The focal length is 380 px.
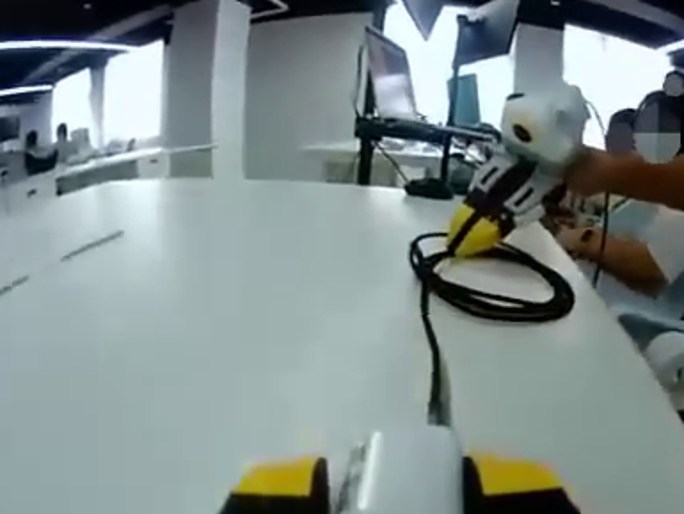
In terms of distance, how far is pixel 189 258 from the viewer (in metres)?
0.364

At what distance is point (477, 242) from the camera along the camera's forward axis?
341mm

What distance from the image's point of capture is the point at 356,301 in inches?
11.07

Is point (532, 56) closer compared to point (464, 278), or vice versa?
point (464, 278)

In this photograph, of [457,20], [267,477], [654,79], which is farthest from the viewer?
[654,79]

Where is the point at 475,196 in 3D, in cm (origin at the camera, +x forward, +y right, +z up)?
(36.1, 13.4, 6.3)

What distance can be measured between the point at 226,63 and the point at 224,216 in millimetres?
4214

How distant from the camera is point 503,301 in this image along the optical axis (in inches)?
10.58

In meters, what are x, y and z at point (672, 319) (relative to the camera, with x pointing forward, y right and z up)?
(0.530, 0.666, -0.115)

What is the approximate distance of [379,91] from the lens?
82.0cm

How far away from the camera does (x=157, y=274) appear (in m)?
0.324

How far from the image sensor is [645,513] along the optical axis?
8.6cm

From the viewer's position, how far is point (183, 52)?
3.734m

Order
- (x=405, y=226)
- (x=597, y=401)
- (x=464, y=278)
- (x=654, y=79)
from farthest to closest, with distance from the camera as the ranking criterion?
1. (x=654, y=79)
2. (x=405, y=226)
3. (x=464, y=278)
4. (x=597, y=401)

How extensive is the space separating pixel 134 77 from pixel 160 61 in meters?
0.583

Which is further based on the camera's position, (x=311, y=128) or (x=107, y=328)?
(x=311, y=128)

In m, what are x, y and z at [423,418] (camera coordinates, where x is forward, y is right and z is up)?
(0.162, 0.037, -0.076)

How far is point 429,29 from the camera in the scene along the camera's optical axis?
104.2cm

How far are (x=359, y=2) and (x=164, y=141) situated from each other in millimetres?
3017

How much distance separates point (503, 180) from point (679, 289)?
1.846 ft

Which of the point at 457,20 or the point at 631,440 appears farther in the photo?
the point at 457,20

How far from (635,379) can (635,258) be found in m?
0.511

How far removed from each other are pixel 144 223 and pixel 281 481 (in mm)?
516
